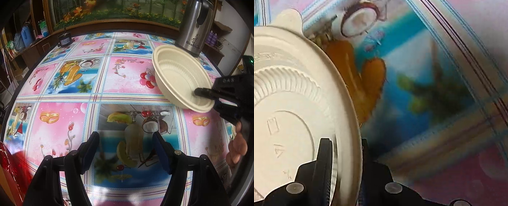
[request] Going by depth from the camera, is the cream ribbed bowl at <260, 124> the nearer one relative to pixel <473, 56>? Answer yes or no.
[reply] No.
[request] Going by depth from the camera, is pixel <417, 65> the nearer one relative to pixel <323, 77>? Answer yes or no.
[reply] No.
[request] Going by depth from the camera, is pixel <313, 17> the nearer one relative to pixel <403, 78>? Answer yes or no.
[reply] No.
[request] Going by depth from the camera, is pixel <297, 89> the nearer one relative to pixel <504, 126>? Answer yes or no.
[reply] No.
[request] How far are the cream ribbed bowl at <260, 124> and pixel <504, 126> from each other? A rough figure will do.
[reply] 0.16 metres.
